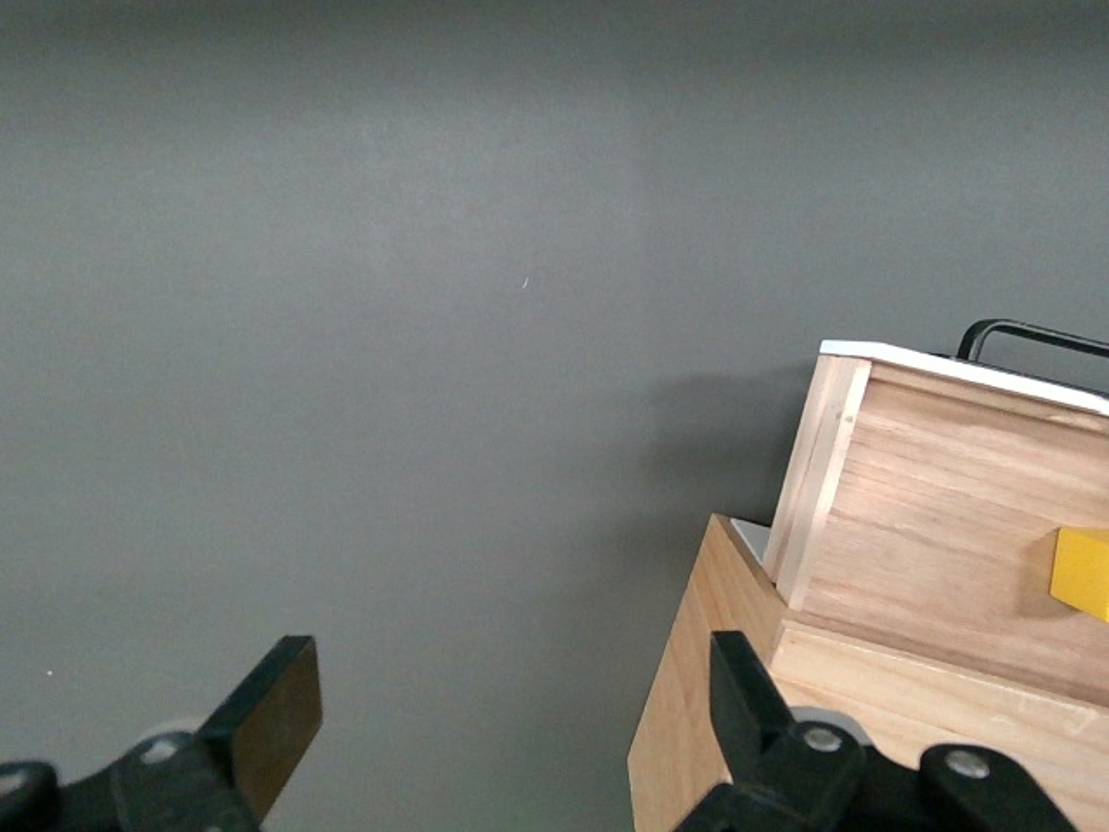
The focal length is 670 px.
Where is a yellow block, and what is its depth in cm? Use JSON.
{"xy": [1080, 572], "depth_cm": 43.5}
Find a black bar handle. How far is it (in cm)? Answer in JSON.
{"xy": [972, 342], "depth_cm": 40.8}
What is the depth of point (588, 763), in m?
0.645
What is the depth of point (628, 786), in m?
0.649
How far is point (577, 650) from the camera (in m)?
0.621
